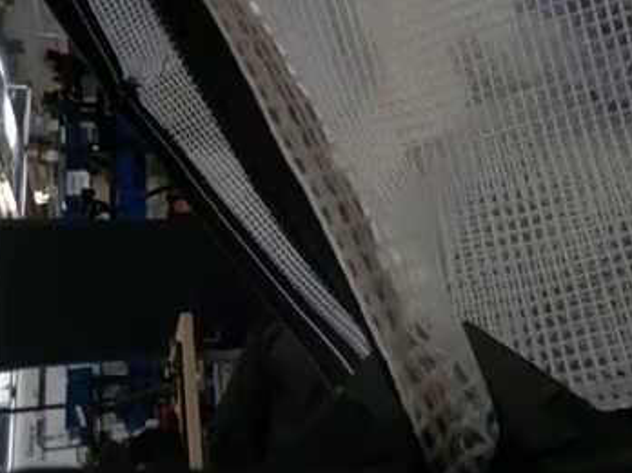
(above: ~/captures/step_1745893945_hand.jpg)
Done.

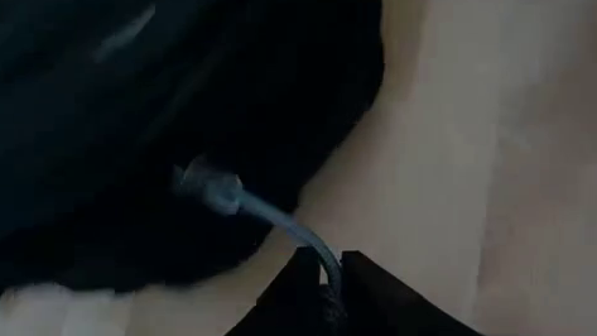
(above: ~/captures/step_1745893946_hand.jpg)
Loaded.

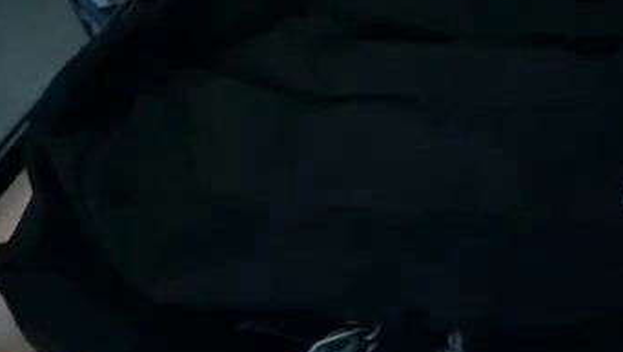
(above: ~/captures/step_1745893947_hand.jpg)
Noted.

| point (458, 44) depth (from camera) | 0.42m |
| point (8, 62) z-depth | 3.05m |
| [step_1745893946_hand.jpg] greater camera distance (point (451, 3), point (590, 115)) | point (451, 3) |
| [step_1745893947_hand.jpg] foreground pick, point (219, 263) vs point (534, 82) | point (219, 263) |
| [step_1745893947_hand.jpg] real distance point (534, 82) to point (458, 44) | 0.07m |
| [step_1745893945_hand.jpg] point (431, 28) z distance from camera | 0.18m |
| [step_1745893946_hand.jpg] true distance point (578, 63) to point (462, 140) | 0.06m |
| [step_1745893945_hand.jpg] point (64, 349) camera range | 3.40m |
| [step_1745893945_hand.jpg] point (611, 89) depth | 0.16m |
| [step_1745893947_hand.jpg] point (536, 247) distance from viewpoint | 0.29m |
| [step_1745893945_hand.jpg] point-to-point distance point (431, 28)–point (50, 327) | 3.60m |
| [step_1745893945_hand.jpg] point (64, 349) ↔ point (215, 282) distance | 0.90m |
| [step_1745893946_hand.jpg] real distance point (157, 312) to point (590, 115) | 0.24m |
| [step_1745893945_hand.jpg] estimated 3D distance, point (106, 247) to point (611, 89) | 3.65m |
